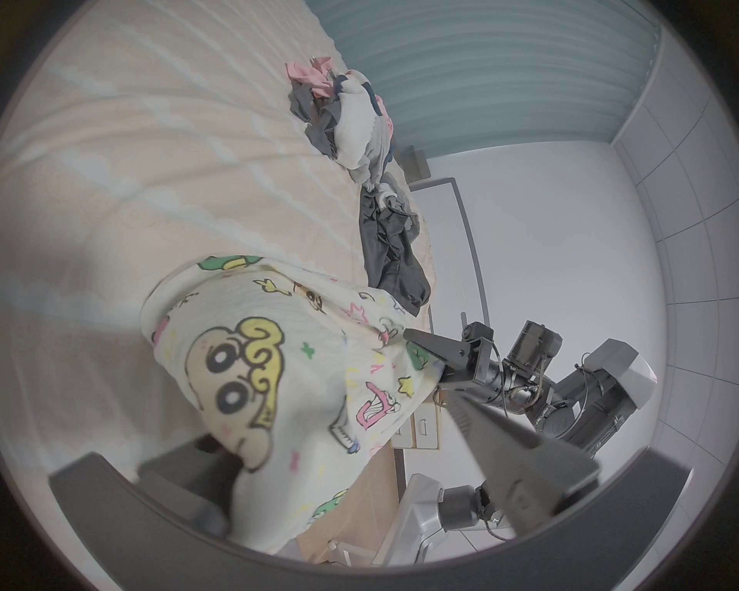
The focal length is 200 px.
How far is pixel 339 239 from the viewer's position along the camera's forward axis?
0.333 metres

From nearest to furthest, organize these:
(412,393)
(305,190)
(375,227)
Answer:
(412,393) → (305,190) → (375,227)

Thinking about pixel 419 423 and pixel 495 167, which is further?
pixel 495 167

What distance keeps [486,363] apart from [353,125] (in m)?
0.420

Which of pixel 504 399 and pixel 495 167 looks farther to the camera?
pixel 495 167

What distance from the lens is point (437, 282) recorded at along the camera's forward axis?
1483mm

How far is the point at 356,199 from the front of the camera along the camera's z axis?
17.33 inches

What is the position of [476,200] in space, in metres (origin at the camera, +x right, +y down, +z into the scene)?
(0.913, -0.806, 1.475)

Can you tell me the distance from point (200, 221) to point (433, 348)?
22.8 centimetres

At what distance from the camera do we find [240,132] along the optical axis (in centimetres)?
14.8

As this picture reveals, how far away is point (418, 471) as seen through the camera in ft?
4.242

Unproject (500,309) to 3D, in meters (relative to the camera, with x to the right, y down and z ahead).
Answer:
(0.987, 0.104, 1.326)

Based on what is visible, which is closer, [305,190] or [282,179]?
[282,179]

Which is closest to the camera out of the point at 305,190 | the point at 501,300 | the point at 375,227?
the point at 305,190

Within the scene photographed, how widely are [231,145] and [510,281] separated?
1.692 m

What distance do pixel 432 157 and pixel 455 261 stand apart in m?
1.110

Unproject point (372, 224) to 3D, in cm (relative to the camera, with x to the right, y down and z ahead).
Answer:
(1.0, -17.7, 47.8)

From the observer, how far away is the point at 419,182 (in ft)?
5.515

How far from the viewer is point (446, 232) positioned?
150.5 centimetres

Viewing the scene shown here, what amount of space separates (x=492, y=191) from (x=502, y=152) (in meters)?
0.492

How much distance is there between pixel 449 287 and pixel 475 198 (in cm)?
82.6

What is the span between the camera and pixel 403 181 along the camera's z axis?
4.315 ft

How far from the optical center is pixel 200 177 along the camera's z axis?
0.114m
